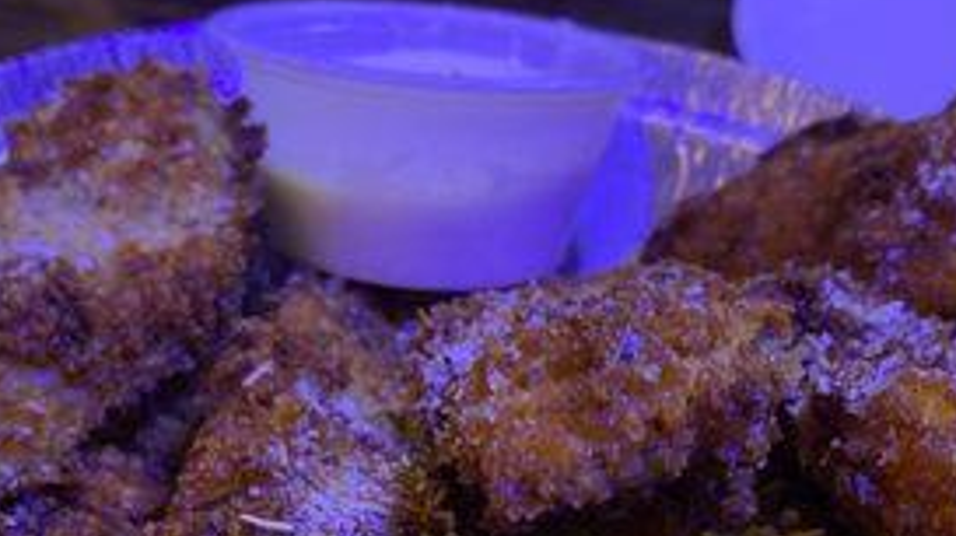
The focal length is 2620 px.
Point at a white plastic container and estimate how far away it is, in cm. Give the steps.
Position in the image: (425, 134)
Edges: (250, 99), (597, 159)
Span in the image = √((597 - 250)² + (159 - 99)²) = 352 px
Actual span ≈ 5.8 cm
Depth = focal length · actual span / span in the image = 2620 · 5.8 / 352 = 43.2 cm
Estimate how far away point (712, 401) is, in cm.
32.4
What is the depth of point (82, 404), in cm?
36.9
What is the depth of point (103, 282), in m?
0.375
